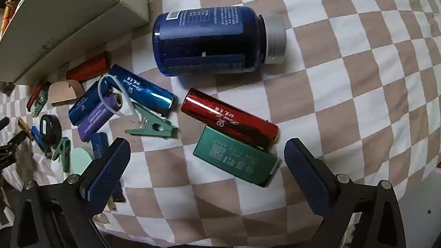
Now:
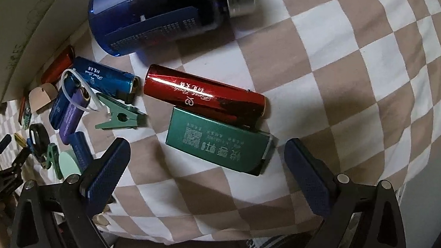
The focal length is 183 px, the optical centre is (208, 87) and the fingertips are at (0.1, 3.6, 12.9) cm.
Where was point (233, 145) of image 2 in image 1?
[249, 161]
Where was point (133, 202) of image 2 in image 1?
[143, 203]
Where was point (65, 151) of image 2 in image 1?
[82, 147]
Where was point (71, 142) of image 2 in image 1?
[92, 140]
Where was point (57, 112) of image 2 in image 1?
[80, 109]
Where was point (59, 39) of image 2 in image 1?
[94, 43]
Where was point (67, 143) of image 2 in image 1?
[85, 140]
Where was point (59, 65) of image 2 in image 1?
[90, 67]
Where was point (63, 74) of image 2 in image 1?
[102, 77]
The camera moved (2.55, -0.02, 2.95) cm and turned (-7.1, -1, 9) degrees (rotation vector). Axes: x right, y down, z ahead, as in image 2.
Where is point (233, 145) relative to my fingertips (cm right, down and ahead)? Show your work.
In image 1: (249, 161)
Lens distortion: too large to triangulate
Depth by eye ≈ 10.0 cm
Right of the camera ≈ 1.5 cm
Down from the camera ≈ 3.3 cm
Offset = (right, down, depth) − fingertips = (1.5, 3.3, 10.0) − (0.1, 3.6, 12.9) = (1.4, -0.3, -2.9) cm
Between the fingers? maybe
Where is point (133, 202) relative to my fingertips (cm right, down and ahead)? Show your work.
In image 1: (143, 203)
Lens distortion: too large to triangulate
Depth by eye ≈ 13.5 cm
Right of the camera ≈ -6.9 cm
Down from the camera ≈ 10.8 cm
Offset = (right, down, depth) − fingertips = (-6.9, 10.8, 13.5) − (0.1, 3.6, 12.9) = (-7.0, 7.2, 0.6) cm
Between the fingers? no
